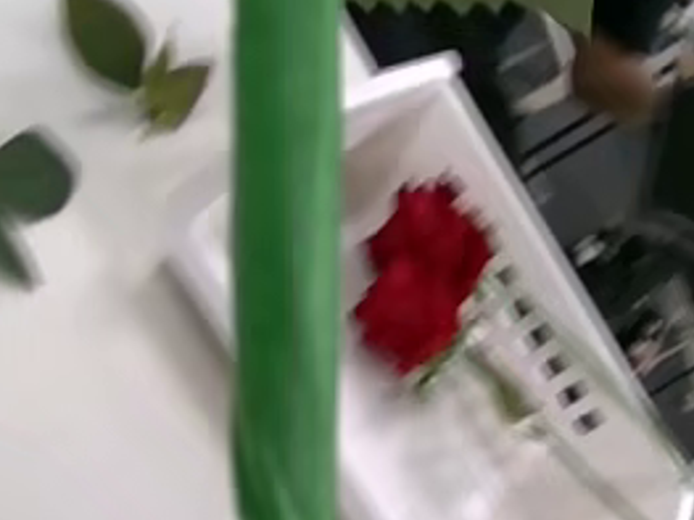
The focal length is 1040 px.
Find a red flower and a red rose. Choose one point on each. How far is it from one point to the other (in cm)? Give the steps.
Red flower: at (428, 225), depth ≈ 68.7 cm
Red rose: at (407, 318), depth ≈ 66.1 cm
Difference in the image plane ≈ 6.6 cm
Depth difference = 68.7 - 66.1 = 2.6 cm
Total distance = √(difference in the image plane² + depth difference²) = √(6.6² + 2.6²) = 7.1 cm
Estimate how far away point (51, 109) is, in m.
0.560
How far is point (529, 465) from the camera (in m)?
0.779
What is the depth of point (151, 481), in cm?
50.3
